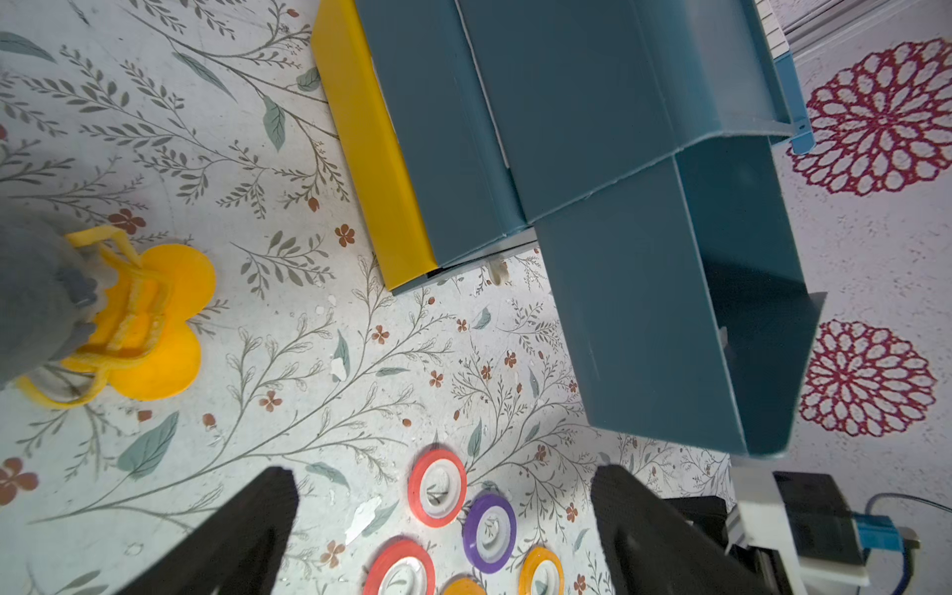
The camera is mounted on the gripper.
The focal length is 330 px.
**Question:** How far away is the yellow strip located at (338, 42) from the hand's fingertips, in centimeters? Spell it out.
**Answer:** twenty-seven centimetres

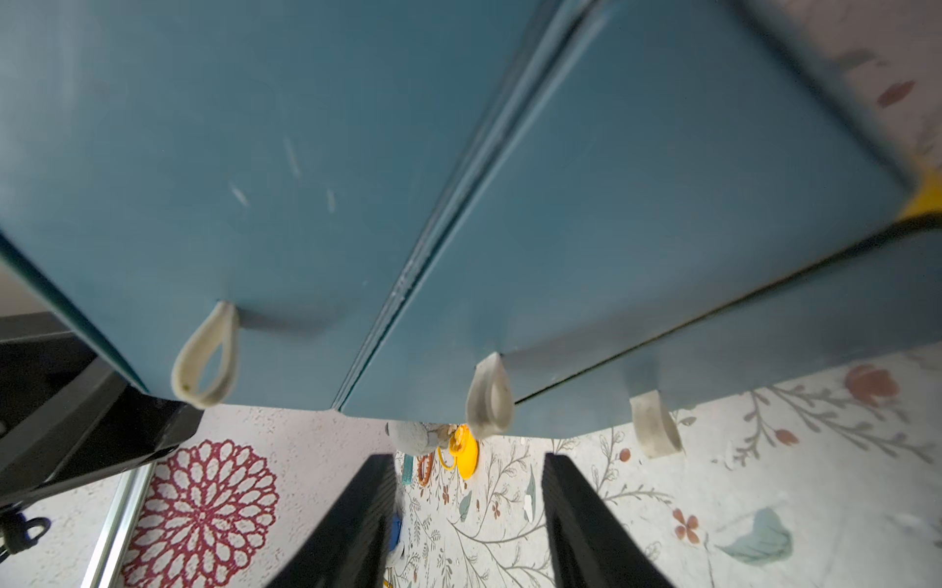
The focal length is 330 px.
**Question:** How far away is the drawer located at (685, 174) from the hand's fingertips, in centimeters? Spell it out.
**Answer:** nine centimetres

